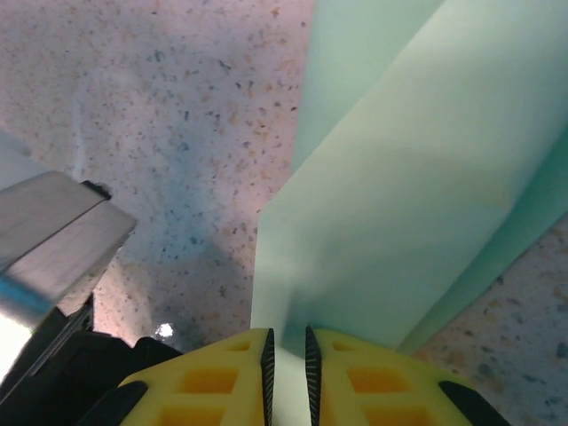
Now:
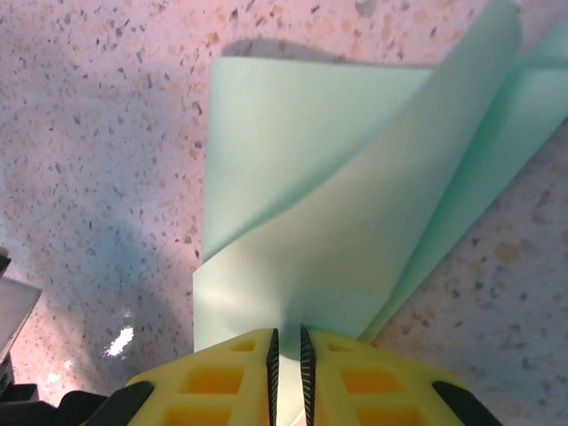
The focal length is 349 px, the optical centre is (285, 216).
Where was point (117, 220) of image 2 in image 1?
[219, 101]
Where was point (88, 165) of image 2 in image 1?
[192, 42]
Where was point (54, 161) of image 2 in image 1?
[154, 49]
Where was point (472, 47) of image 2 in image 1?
out of view
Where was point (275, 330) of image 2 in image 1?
on the gripper
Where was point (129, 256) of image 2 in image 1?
[228, 142]
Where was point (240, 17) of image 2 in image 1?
out of view
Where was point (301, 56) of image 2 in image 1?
out of view
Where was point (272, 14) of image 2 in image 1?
out of view
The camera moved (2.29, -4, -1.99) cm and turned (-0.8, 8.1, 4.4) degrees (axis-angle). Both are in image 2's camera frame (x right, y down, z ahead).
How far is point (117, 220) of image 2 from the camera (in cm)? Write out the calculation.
In image 1: (219, 101)
Lens distortion: small
With the camera's turn undone = (219, 101) rotated by (0.8, -8.1, -4.4) degrees = (156, 98)
Parallax in y = 98 - 220 = -122 px
Pixels from centre = 98 - 216 = -118 px
Depth = (focal length × move down - pixels from centre × move ahead) / parallax = (349 × (-4) - (-118) × (-1.99)) / (-122) = (-1396 - 234.82) / (-122) = -1630.82 / (-122) = 13.4 cm
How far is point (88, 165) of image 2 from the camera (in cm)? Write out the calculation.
In image 1: (192, 42)
Lens distortion: small
With the camera's turn undone = (192, 42) rotated by (0.8, -8.1, -4.4) degrees = (121, 37)
Parallax in y = 37 - 165 = -128 px
Pixels from centre = 37 - 216 = -179 px
Depth = (focal length × move down - pixels from centre × move ahead) / parallax = (349 × (-4) - (-179) × (-1.99)) / (-128) = (-1396 - 356.21) / (-128) = -1752.21 / (-128) = 13.7 cm
